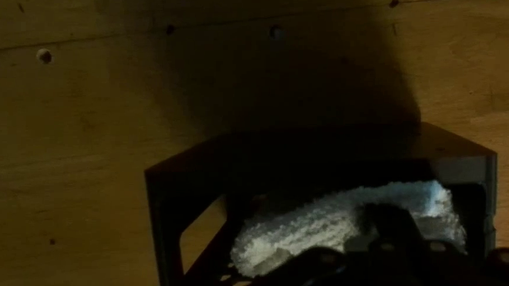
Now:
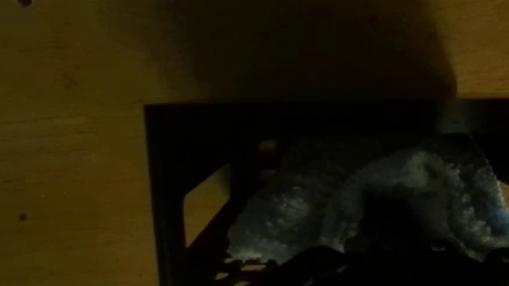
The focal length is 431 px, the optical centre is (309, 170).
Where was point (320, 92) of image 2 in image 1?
[302, 126]
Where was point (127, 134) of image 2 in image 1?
[137, 168]
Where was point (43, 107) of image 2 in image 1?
[65, 148]
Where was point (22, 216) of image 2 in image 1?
[52, 241]
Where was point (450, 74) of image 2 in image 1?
[414, 106]
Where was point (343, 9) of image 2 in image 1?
[317, 54]
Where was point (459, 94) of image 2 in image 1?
[422, 124]
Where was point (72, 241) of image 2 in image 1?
[95, 260]
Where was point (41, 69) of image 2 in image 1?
[62, 116]
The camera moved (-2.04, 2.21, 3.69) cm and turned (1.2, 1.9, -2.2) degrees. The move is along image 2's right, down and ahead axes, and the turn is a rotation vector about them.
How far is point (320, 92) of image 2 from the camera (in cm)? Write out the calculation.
Same point in image 1: (302, 126)
Lens distortion: small
Corrected for the turn = (302, 126) rotated by (-1.2, -1.9, 2.2) degrees = (289, 135)
Shift in y = 135 - 92 = 43 px
Pixels from centre = 135 - 170 = -35 px
Depth = (focal length · move down - pixels from centre · move ahead) / shift = (431 · 2.21 - (-35) · 3.69) / 43 = (952.51 - (-129.15)) / 43 = 1081.66 / 43 = 25.2 cm
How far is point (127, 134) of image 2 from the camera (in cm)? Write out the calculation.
Same point in image 1: (137, 168)
Lens distortion: small
Corrected for the turn = (137, 168) rotated by (-1.2, -1.9, 2.2) degrees = (120, 170)
Shift in y = 170 - 134 = 36 px
Pixels from centre = 170 - 170 = 0 px
Depth = (focal length · move down - pixels from centre · move ahead) / shift = (431 · 2.21 - 0 · 3.69) / 36 = (952.51 - 0) / 36 = 952.51 / 36 = 26.5 cm
